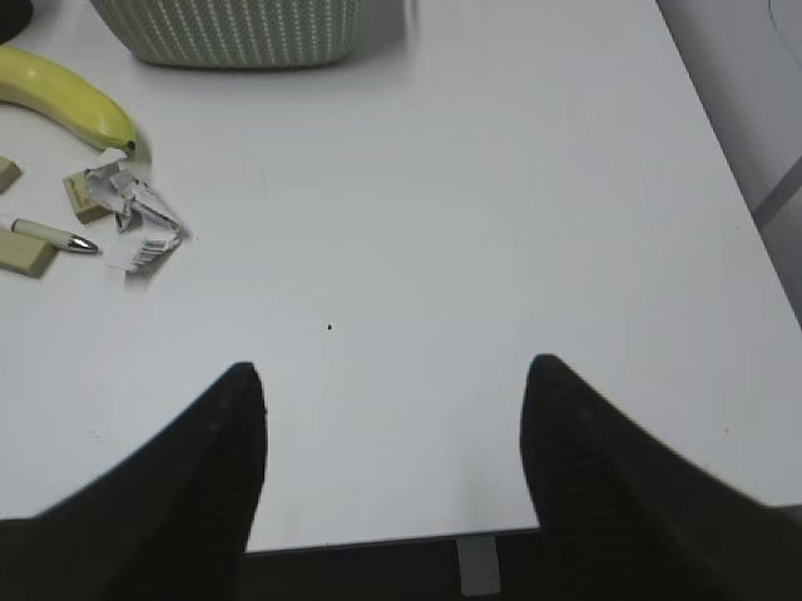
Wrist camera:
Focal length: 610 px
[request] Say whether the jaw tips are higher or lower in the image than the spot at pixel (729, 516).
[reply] higher
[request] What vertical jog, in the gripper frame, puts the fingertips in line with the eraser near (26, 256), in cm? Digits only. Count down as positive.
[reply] 6.8
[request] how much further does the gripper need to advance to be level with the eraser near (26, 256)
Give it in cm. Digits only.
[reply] 24.9
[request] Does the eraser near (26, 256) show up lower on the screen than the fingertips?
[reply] no
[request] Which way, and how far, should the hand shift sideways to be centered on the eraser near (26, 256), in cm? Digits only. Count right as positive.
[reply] -21.7
